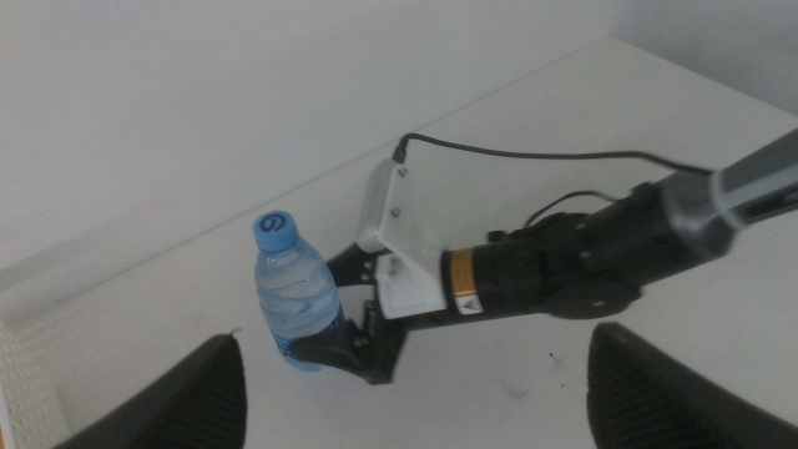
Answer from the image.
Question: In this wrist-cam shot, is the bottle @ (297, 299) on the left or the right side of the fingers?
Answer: Left

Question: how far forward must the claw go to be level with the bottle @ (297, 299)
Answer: 28.7 centimetres

